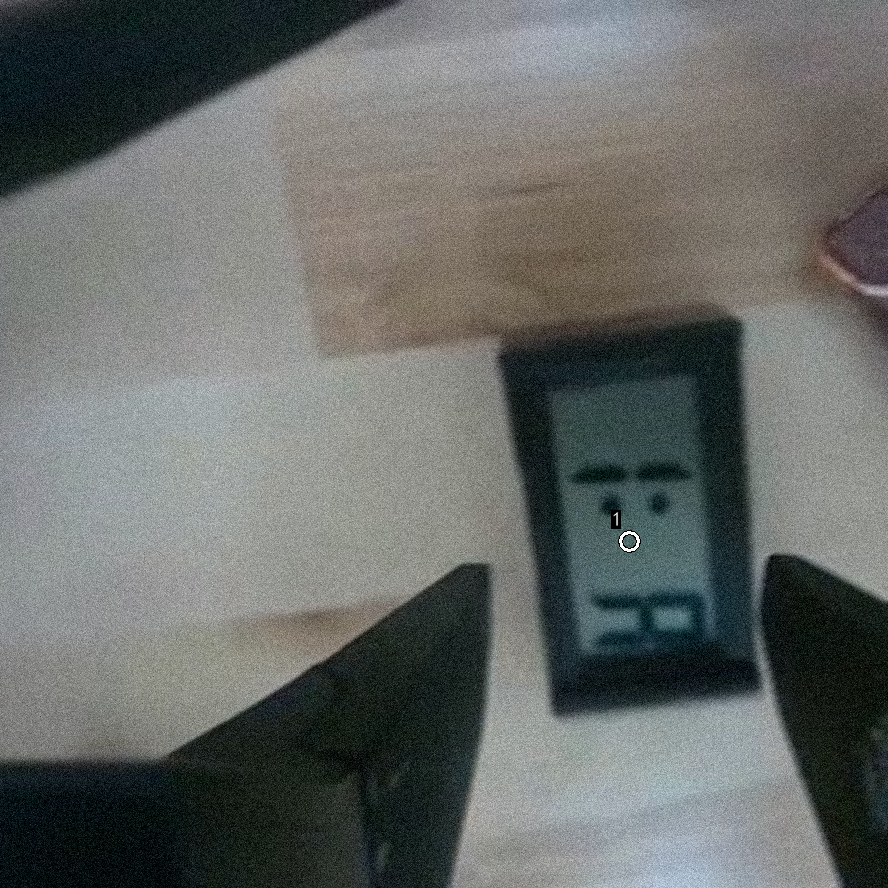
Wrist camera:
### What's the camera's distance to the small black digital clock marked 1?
Approximately 12.4 cm.

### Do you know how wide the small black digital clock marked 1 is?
3.4 cm, roughly.

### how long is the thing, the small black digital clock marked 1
6.2 cm.

